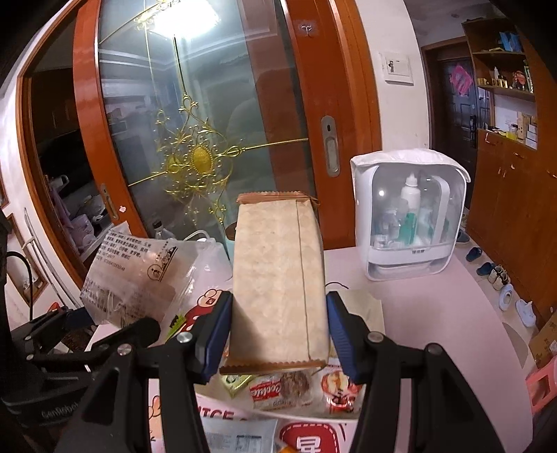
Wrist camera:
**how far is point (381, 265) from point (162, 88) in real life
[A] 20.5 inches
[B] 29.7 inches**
[B] 29.7 inches

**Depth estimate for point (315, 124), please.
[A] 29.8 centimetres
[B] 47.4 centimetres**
[B] 47.4 centimetres

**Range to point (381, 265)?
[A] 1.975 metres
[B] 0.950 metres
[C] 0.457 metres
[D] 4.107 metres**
[C] 0.457 metres

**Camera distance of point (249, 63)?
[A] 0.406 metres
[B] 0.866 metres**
[A] 0.406 metres

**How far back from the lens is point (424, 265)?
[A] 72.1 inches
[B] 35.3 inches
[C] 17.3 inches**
[C] 17.3 inches

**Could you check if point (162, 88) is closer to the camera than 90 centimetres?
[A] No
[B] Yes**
[B] Yes

